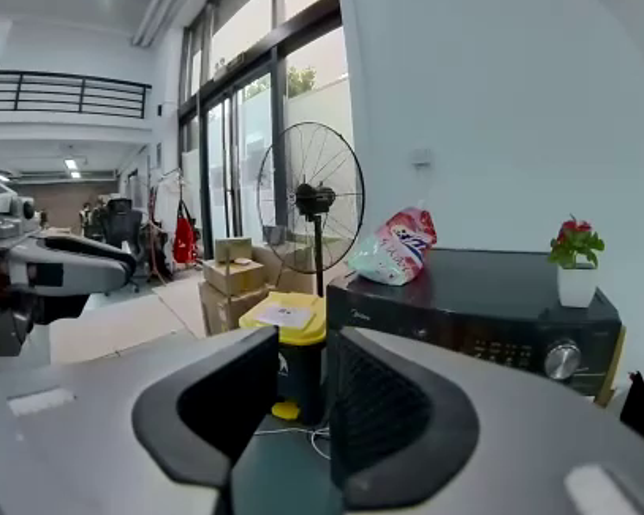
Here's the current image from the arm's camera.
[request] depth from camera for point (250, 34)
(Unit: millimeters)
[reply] approx. 1839 mm
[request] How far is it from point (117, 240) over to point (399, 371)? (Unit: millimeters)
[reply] approx. 3155 mm
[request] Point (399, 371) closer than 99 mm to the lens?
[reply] yes
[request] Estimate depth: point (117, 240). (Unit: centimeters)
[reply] approx. 219.1 cm
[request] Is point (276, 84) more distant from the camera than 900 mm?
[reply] yes
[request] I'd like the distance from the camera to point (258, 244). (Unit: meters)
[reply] approx. 1.739 m
